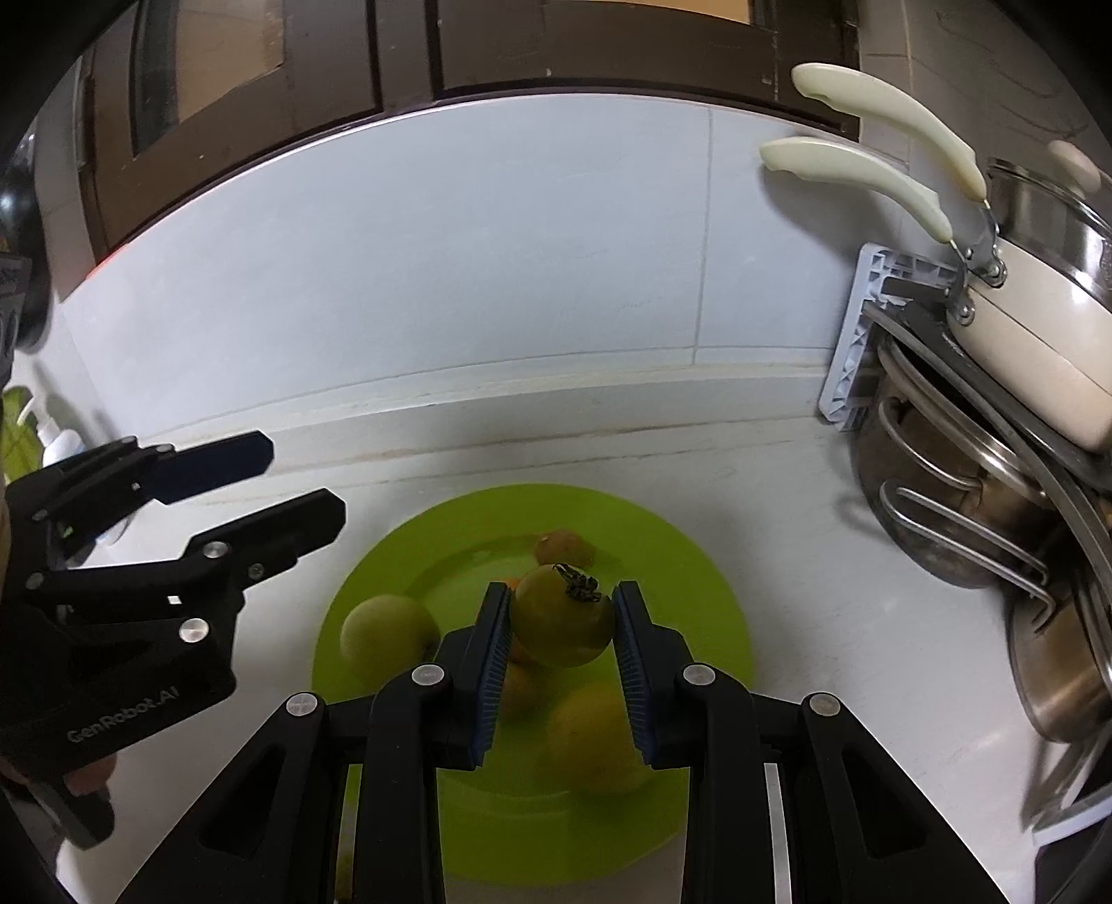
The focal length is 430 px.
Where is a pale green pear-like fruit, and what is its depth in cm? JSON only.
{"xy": [386, 629], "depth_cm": 16.8}
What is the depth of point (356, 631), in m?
0.169
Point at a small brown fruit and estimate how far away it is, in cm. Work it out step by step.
Location: (560, 548)
Edges: (534, 545), (596, 551)
Apparent size = √((596 - 534)² + (551 - 545)²) = 62 px
Real size ≈ 3.5 cm
Depth = focal length × real size / apparent size = 430 × 3.5 / 62 = 24.3 cm
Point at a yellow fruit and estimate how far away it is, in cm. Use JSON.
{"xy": [591, 736], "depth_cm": 13.7}
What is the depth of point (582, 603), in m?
0.102
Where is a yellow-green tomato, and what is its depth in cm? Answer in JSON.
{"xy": [562, 615], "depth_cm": 9.9}
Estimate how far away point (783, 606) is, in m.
0.218
